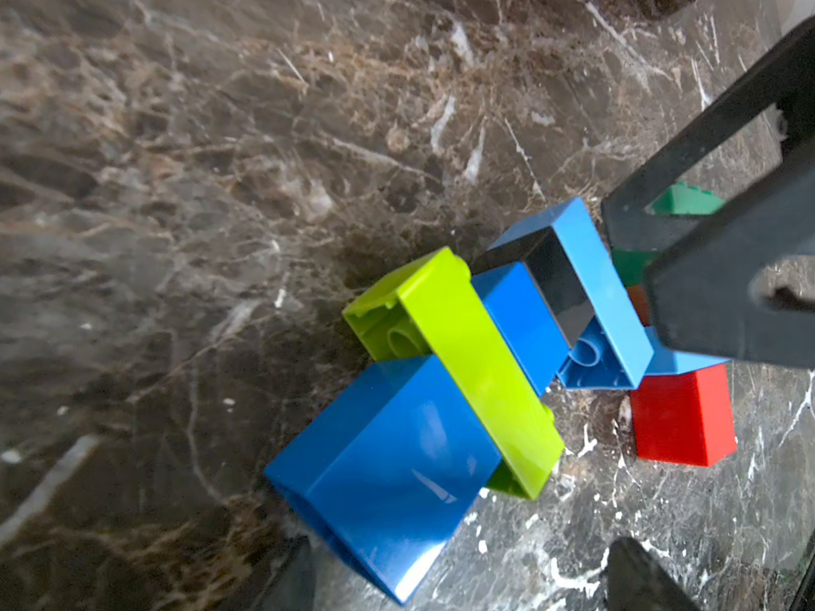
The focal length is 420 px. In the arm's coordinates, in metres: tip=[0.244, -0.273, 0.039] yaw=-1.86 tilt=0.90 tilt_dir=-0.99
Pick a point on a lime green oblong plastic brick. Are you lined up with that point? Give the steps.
Lime green oblong plastic brick: at (422, 313)
Spot straight below the gripper: (390, 529)
Offset right in the image ≈ -0.012 m (measured parallel to the ground, though from here the point appears right of the landing spot)
Offset up in the image ≈ 0.052 m
Image right, in the arm's axes = (cos(yaw), sin(yaw)) = (cos(-1.86), sin(-1.86)) = (-0.285, -0.958)
Image up, in the arm's axes = (-sin(yaw), cos(yaw)) = (0.958, -0.285)
Move = offset right × image right + offset up × image up = -0.012 × (-0.285, -0.958) + 0.052 × (0.958, -0.285) = (0.053, -0.003) m
Target = tip + move = (0.244, -0.273) + (0.053, -0.003) = (0.297, -0.276) m
Distance to move = √(0.053² + (-0.003)²) = 0.053 m
Lined up (within 0.02 m)? 0.053 ≥ 0.02, so no
